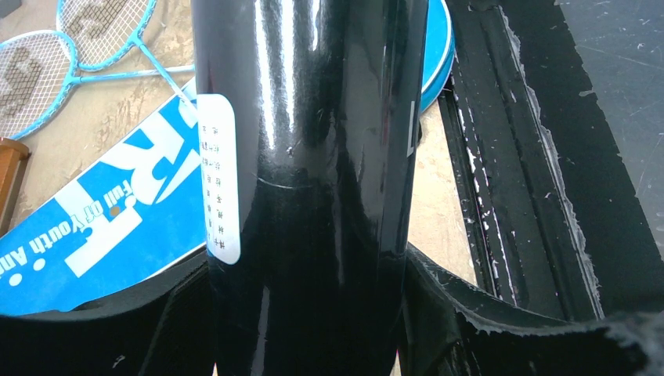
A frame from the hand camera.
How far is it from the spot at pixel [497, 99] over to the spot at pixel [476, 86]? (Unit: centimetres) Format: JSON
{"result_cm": 2.4}
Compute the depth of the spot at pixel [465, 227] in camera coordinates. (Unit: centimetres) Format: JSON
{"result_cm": 27.9}
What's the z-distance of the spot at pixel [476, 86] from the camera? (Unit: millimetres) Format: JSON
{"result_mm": 318}
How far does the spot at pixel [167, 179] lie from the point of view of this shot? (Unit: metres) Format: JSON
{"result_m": 0.360}
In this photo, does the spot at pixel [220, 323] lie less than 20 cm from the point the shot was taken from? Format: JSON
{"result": true}
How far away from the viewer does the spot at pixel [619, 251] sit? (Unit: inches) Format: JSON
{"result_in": 9.4}
